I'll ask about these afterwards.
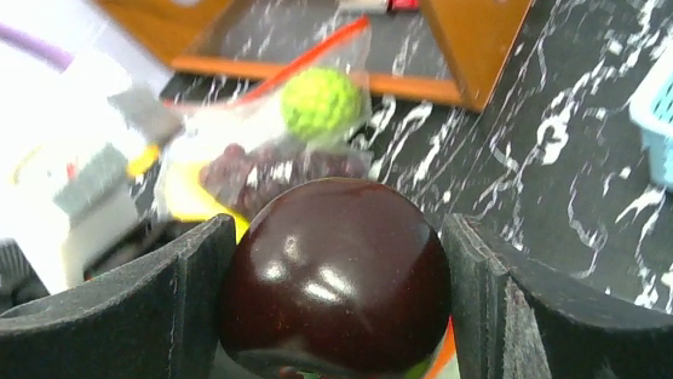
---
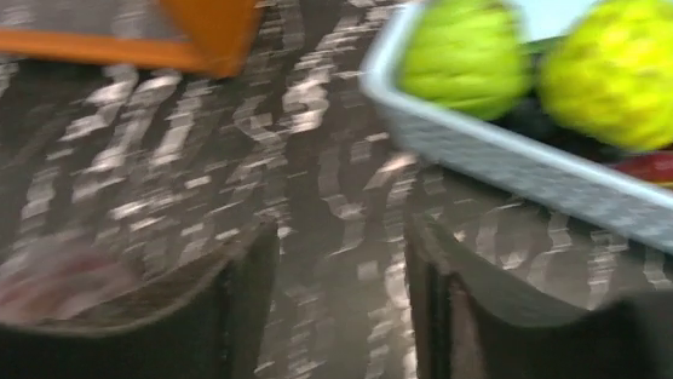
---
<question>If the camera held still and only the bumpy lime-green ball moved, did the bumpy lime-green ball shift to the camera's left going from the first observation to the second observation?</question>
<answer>No</answer>
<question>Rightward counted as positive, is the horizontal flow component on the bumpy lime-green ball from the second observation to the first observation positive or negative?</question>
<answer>Negative</answer>
